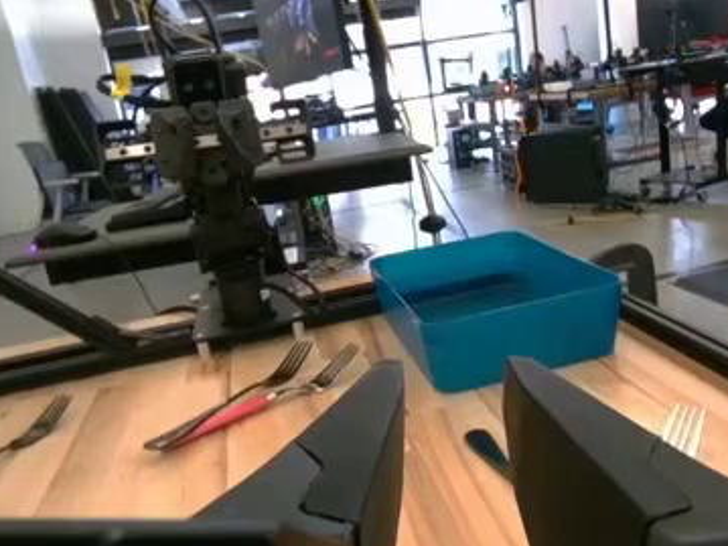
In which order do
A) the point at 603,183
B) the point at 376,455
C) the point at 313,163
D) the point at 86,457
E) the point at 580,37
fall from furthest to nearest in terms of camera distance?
the point at 580,37
the point at 603,183
the point at 313,163
the point at 86,457
the point at 376,455

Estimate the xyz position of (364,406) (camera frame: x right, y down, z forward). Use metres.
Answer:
(0.000, 0.017, 0.084)

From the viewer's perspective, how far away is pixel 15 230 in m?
5.237

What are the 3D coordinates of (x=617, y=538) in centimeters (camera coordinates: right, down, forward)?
(2.5, 2.6, 6.3)

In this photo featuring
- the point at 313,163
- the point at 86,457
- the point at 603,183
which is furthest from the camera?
the point at 603,183

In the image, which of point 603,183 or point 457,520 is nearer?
point 457,520

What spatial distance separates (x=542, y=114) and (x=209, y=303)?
4.485 metres

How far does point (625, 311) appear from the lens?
2.092ft

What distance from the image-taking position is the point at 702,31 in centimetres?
362.8

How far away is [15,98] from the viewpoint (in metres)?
5.021

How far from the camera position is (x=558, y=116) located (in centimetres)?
480.9

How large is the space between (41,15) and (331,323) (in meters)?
5.232

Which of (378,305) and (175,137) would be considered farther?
(378,305)

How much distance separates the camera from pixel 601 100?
4.406 m

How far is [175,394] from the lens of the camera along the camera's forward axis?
0.648 m

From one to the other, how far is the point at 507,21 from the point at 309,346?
4.815m

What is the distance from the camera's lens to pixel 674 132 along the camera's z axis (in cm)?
462.4

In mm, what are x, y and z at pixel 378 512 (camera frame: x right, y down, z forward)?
(2, 26, 71)

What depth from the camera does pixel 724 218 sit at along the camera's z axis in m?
3.689

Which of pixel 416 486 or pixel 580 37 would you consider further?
pixel 580 37

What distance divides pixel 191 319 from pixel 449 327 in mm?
393

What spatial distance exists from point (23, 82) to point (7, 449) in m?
5.189

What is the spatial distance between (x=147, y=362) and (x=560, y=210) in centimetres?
400.4
